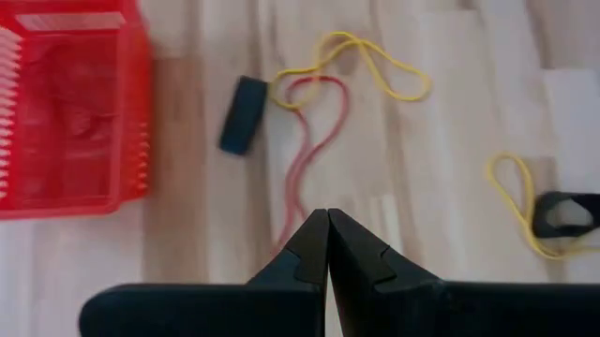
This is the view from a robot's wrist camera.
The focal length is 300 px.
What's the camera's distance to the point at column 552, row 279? About 210 mm.
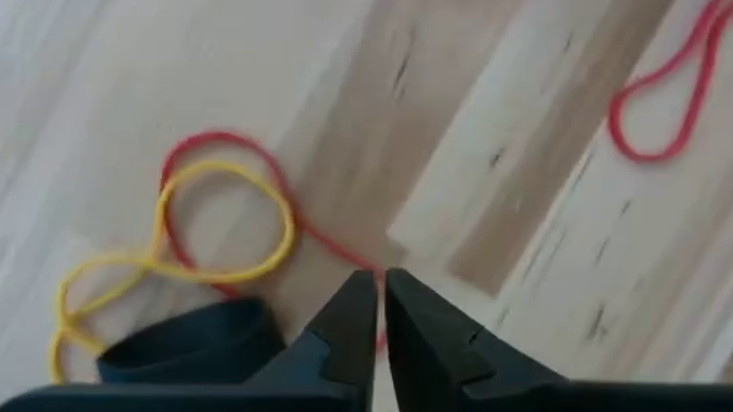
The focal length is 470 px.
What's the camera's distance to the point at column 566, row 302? About 165 mm.
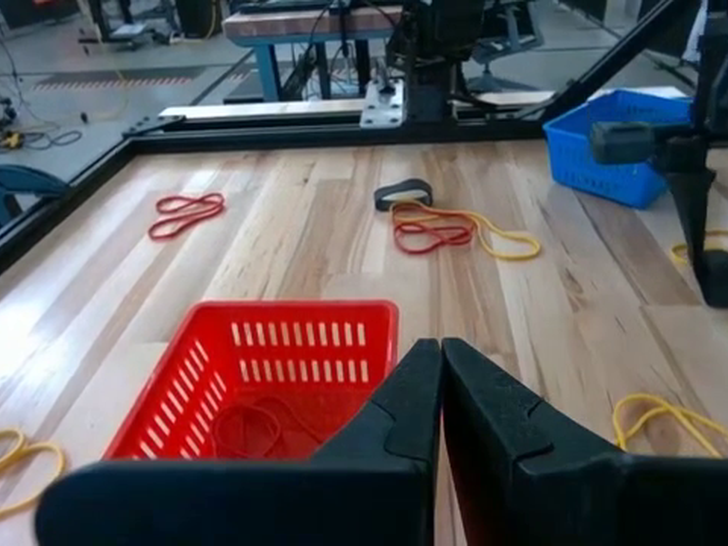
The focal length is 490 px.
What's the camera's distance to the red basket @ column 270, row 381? About 290 mm.
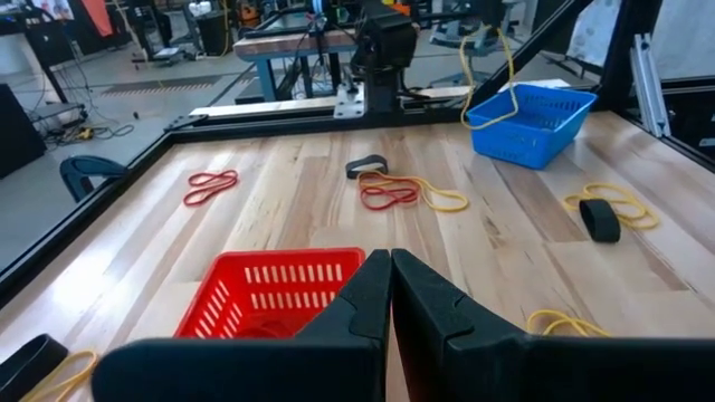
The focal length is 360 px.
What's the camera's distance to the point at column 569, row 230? About 345 mm.
